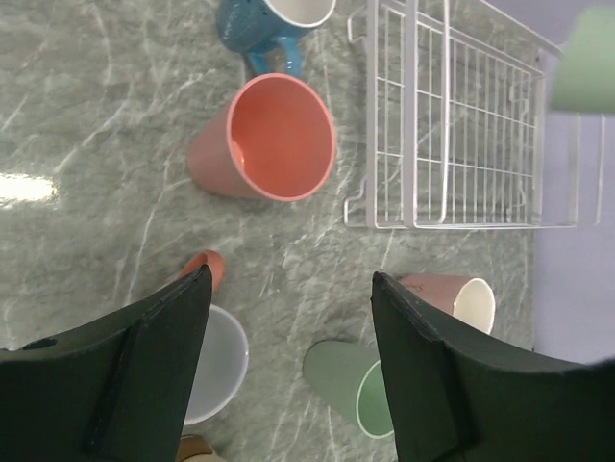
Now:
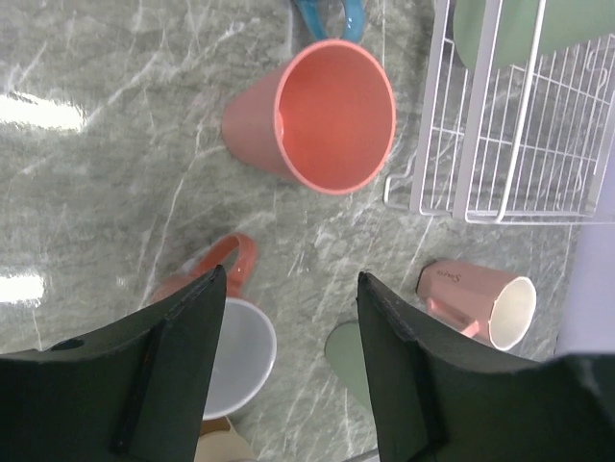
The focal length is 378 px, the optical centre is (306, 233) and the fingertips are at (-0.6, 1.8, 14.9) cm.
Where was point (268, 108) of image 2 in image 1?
[222, 132]
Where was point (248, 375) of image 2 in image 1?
[224, 383]
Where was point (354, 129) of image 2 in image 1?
[301, 149]
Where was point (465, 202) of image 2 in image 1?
[412, 210]
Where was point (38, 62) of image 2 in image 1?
[19, 112]
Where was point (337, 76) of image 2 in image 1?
[281, 105]
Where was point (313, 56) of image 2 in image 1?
[256, 87]
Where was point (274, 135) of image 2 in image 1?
[230, 155]
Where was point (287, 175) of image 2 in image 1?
[247, 190]
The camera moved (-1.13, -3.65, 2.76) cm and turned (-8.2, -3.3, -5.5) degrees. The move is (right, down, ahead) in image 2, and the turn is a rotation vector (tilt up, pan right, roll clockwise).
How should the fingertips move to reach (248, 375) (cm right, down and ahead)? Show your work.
Same point in image 1: (224, 383)
Lens distortion: small
Corrected for the turn = (224, 383) rotated by (8.2, 3.3, 5.5) degrees = (239, 315)
Shift in y = 315 - 375 = -60 px
Pixels from centre = 315 - 233 = 82 px
Depth = (focal length * move down - pixels from centre * move ahead) / shift = (378 * (-3.65) - 82 * 2.76) / (-60) = (-1379.7 - 226.32) / (-60) = -1606.02 / (-60) = 26.8 cm
Right of the camera = (x - centre x) * depth / focal length = (248 - 306) * 26.8 / 378 = -4.1 cm
Down from the camera = (y - centre y) * depth / focal length = (375 - 233) * 26.8 / 378 = 10.1 cm
Offset = (right, down, depth) - fingertips = (-4.1, 10.1, 26.8) - (-0.6, 1.8, 14.9) = (-3.5, 8.3, 11.9) cm
Would closing now pinch that exact spot? no
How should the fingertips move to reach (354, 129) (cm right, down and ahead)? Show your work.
Same point in image 1: (301, 149)
Lens distortion: small
Corrected for the turn = (301, 149) rotated by (8.2, 3.3, 5.5) degrees = (334, 91)
Shift in y = 91 - 129 = -38 px
Pixels from centre = 91 - 233 = -142 px
Depth = (focal length * move down - pixels from centre * move ahead) / shift = (378 * (-3.65) - (-142) * 2.76) / (-38) = (-1379.7 - (-391.92)) / (-38) = -987.78 / (-38) = 26.0 cm
Right of the camera = (x - centre x) * depth / focal length = (354 - 306) * 26.0 / 378 = 3.3 cm
Down from the camera = (y - centre y) * depth / focal length = (129 - 233) * 26.0 / 378 = -7.2 cm
Offset = (right, down, depth) - fingertips = (3.3, -7.2, 26.0) - (-0.6, 1.8, 14.9) = (3.9, -9.0, 11.1) cm
Would closing now pinch that exact spot? no
